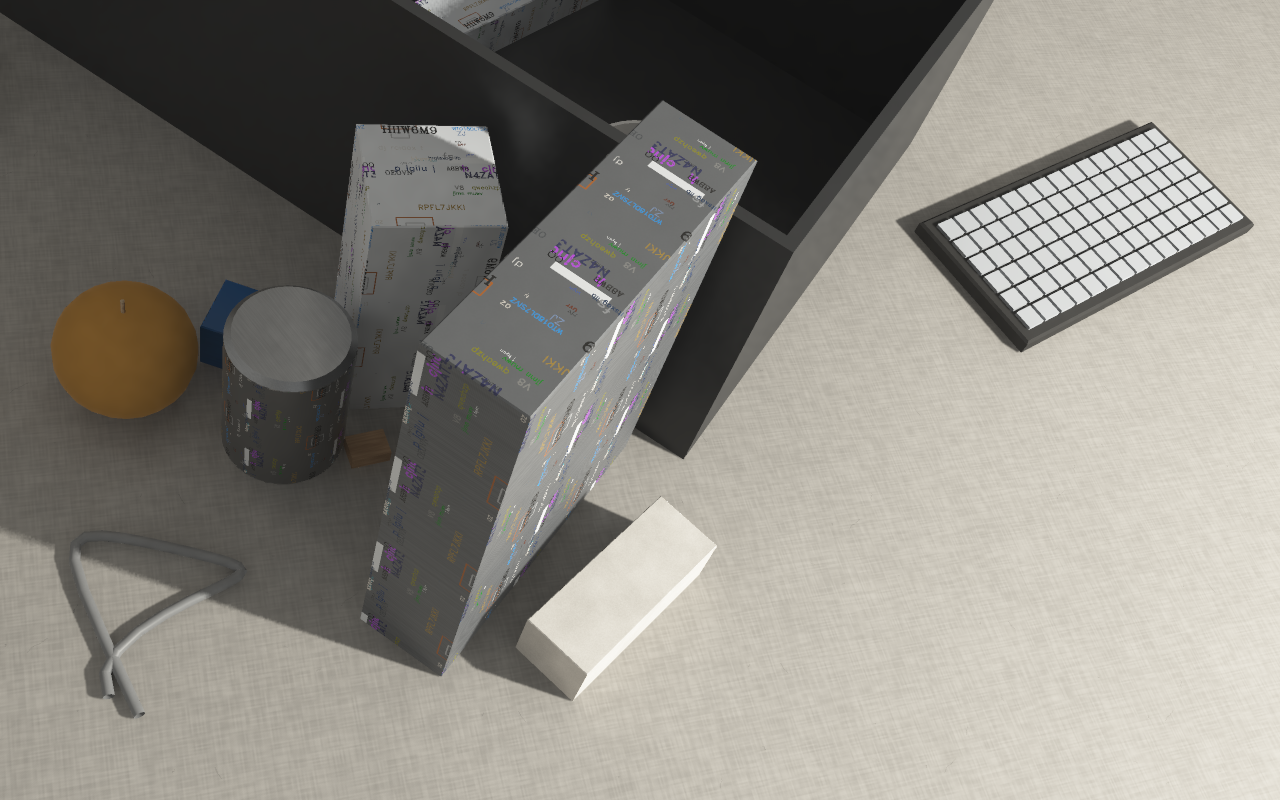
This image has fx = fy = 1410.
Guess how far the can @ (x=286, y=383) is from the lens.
Approx. 30.4 inches.

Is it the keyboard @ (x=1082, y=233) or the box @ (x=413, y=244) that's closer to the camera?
The box.

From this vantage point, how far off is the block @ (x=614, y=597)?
Approx. 32.6 inches.

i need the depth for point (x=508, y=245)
Approx. 35.0 inches.

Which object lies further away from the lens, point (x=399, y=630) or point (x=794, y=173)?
Point (x=794, y=173).

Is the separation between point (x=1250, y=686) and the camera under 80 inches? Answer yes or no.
Yes.

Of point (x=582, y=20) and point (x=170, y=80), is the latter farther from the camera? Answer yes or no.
No.

